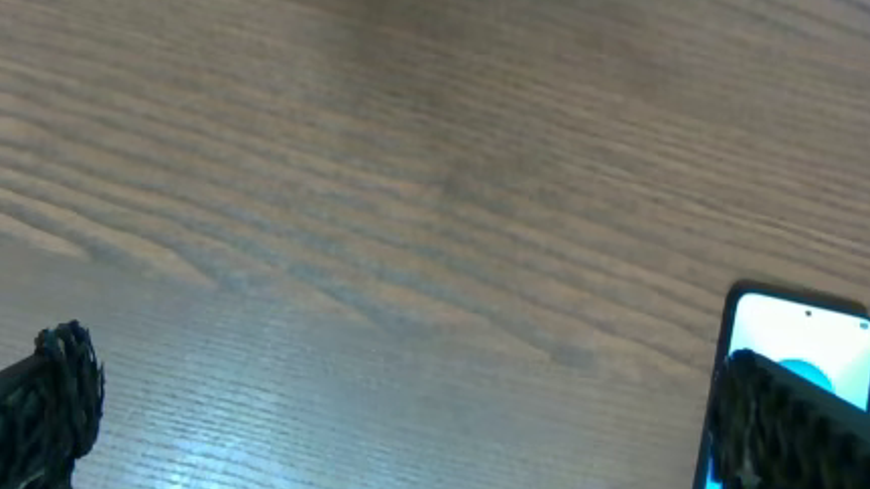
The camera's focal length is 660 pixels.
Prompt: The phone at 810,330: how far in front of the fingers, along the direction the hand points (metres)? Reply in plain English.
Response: The approach-axis offset between the TCP and the phone at 810,330 is 0.178 metres.

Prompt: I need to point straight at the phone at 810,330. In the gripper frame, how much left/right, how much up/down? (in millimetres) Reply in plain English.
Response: To line the gripper up with the phone at 810,330 in its own frame, it should move 198 millimetres to the right and 142 millimetres down.

